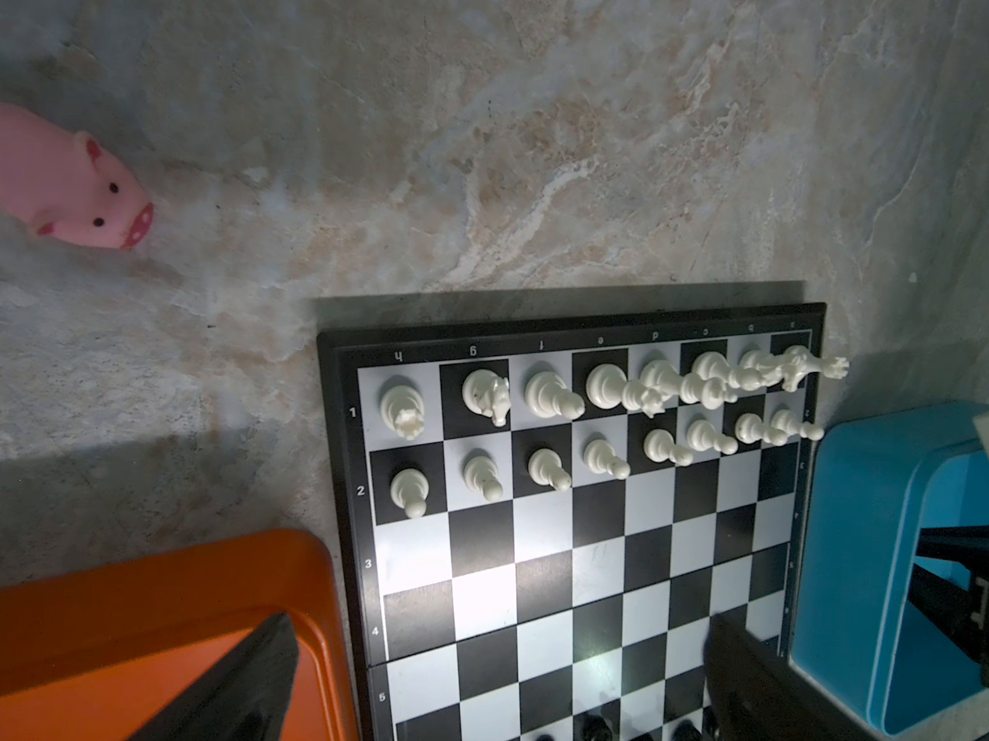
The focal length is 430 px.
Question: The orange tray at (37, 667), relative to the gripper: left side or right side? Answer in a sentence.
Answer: In the photo, the orange tray at (37, 667) is found to the left of the gripper.

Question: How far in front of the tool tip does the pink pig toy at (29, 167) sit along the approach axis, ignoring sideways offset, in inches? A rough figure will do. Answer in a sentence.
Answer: The axial distance from the jaws to the pink pig toy at (29, 167) is 3 inches.

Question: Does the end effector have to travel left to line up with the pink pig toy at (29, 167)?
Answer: Yes.

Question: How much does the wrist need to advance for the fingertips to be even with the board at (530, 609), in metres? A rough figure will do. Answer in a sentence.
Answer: Depth-wise, along the approach, the board at (530, 609) lies in front of the fingers by 0.09 metres.

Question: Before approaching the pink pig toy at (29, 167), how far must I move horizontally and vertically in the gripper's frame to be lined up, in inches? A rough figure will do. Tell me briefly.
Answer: Shift 5 inches left and 3 inches up.

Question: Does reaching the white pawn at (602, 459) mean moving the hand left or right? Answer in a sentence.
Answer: From the hand's current position, the white pawn at (602, 459) is to the right.

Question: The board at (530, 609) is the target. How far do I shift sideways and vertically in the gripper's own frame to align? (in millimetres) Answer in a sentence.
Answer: It's 18 millimetres right and 104 millimetres down in the gripper's frame.

